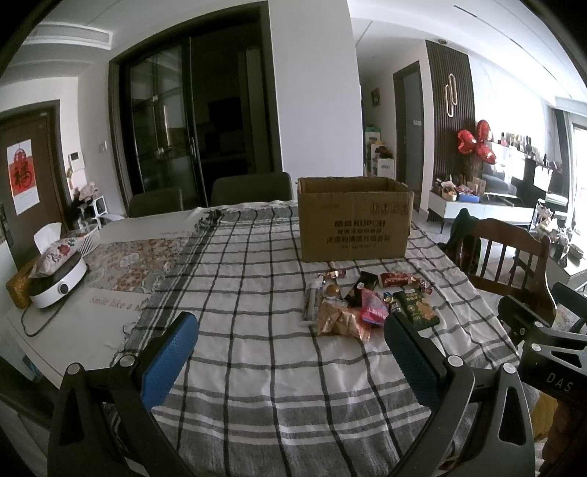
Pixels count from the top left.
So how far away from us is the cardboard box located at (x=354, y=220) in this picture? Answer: 0.422 m.
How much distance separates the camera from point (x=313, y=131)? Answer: 1.427 m.
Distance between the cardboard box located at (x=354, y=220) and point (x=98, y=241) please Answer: 1.010 m.
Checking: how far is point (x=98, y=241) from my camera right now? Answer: 0.719 m.
